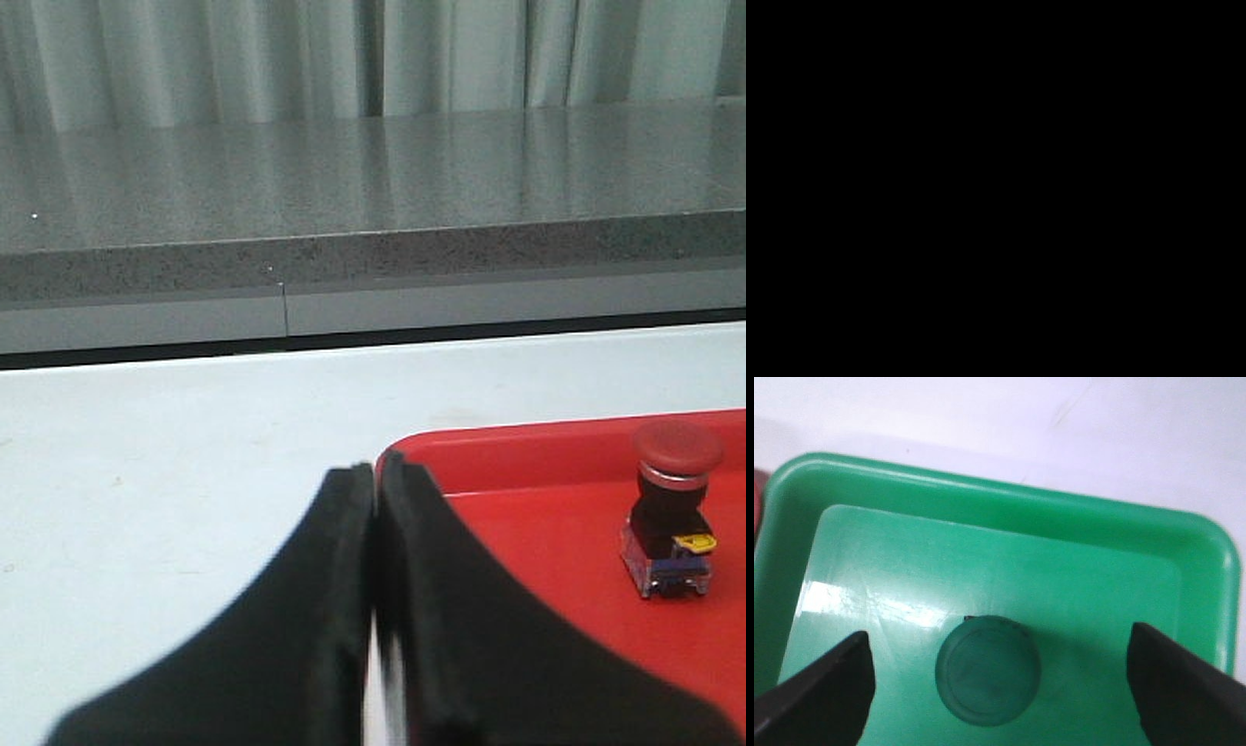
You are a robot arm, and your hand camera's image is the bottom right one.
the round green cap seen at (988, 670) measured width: 4 centimeters
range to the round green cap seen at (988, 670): 14 centimeters
